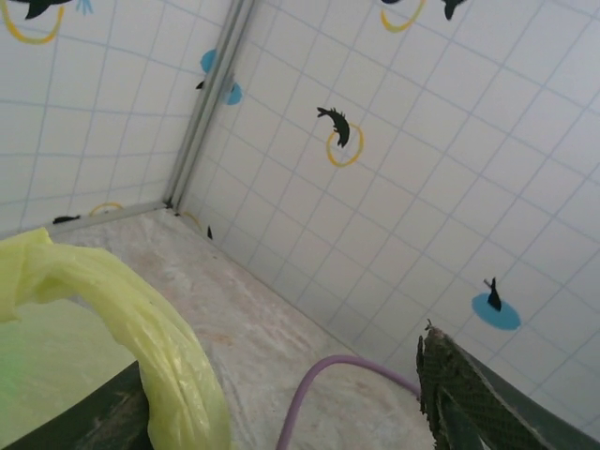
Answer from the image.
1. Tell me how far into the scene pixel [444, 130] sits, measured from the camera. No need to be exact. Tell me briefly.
Approximately 24 in.
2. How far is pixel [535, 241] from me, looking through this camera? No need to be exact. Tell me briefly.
Somewhere near 23 in.
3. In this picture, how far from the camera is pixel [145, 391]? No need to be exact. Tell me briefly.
About 3 in.
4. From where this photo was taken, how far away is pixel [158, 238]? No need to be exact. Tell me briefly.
27 in, roughly.
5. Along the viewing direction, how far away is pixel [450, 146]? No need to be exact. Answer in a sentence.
That's 24 in.
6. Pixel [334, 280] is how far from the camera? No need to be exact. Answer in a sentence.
Its depth is about 29 in.
